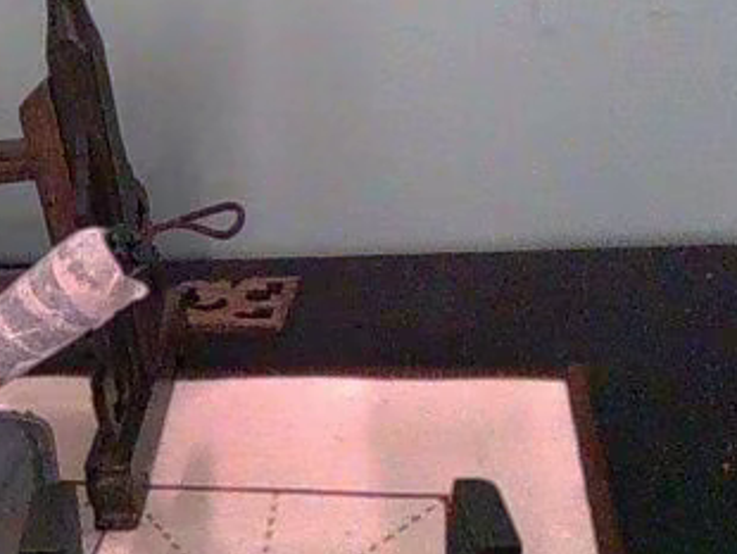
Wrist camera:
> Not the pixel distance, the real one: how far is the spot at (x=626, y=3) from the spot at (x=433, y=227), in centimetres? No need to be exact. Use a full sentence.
Taking depth into account, the spot at (x=626, y=3) and the spot at (x=433, y=227) are 12 cm apart.
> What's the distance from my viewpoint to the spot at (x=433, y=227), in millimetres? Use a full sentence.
The spot at (x=433, y=227) has a depth from the camera of 405 mm.
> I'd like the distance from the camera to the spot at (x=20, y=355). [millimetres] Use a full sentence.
The camera sees the spot at (x=20, y=355) at a depth of 156 mm.
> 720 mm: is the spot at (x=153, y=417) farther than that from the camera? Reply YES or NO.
NO
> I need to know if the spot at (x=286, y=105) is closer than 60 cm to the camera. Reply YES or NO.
YES
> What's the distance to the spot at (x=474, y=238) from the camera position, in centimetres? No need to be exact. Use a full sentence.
In camera coordinates, the spot at (x=474, y=238) has a depth of 41 cm.
